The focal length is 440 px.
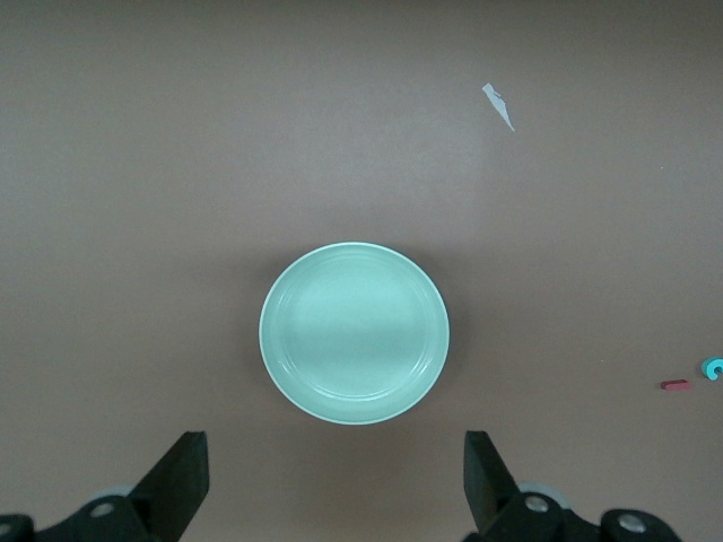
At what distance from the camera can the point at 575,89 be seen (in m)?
0.44

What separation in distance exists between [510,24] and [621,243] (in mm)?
252

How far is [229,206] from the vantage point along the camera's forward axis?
462 mm

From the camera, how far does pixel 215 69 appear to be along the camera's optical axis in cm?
43.9

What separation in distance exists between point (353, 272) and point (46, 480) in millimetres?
448

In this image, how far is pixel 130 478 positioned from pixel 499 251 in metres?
0.50

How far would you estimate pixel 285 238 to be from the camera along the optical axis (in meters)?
0.47

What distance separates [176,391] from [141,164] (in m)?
0.25

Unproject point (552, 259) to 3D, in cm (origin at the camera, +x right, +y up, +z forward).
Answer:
(20.1, 1.8, 46.7)

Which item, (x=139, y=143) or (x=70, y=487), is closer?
(x=139, y=143)

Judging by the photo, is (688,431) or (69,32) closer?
(69,32)

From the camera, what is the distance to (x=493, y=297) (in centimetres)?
47.5

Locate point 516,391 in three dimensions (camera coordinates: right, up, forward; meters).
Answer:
(0.171, -0.130, 0.492)

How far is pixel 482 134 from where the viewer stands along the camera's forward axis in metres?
0.45

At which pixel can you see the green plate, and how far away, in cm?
(353,334), 47.8 cm

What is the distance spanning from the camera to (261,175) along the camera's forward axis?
1.497ft

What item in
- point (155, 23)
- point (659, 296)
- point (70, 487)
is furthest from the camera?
point (70, 487)

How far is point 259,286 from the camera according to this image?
47.6 cm
